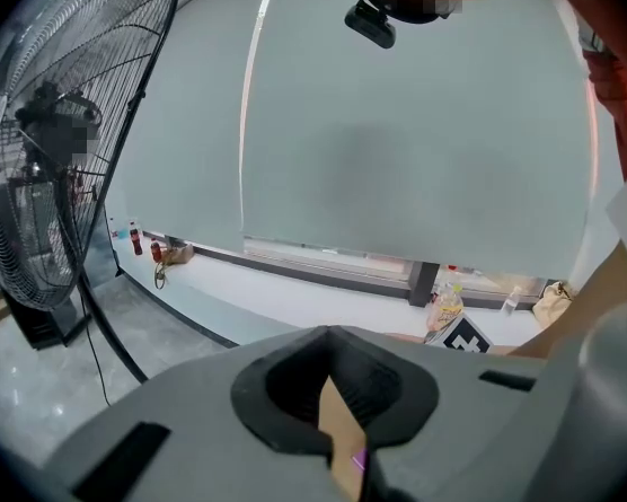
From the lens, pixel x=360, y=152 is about 51.7 cm away.
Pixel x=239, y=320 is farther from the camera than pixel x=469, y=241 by 21.5 cm.
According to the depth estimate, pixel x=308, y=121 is 53.2 cm from the camera.
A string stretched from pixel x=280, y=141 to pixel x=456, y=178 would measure 66.1 cm.
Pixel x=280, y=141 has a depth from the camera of 59.0 cm.
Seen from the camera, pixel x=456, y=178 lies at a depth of 43.9 cm.
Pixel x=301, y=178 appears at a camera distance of 61.3 cm.
